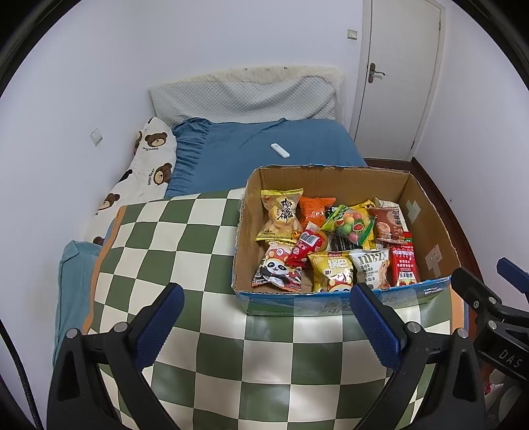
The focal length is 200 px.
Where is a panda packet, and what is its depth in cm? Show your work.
Pixel: (272, 271)
Opposite edges: (260, 263), (300, 269)
Size in pixels = √((300 - 260)² + (269 - 263)²) = 40 px
Real size ≈ 6.6 cm
Distance = focal length × real size / size in pixels = 200 × 6.6 / 40 = 33.0 cm
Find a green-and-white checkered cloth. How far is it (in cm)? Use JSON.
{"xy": [226, 367], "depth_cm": 26.1}
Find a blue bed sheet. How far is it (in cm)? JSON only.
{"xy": [217, 157], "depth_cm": 117.4}
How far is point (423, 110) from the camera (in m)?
1.344
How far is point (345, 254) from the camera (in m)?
0.305
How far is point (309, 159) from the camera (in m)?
1.127
